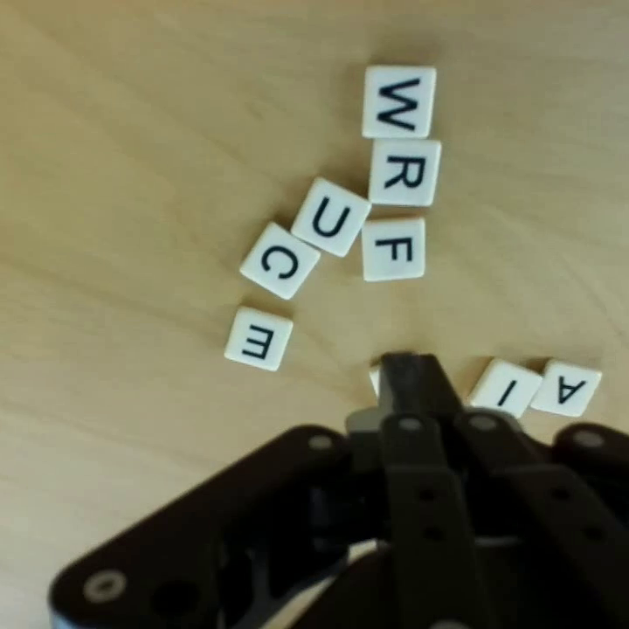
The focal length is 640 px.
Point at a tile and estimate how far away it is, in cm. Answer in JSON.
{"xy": [334, 212], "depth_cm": 18.8}
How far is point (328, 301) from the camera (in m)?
0.20
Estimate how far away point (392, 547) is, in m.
0.09
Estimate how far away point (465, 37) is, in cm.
17.1
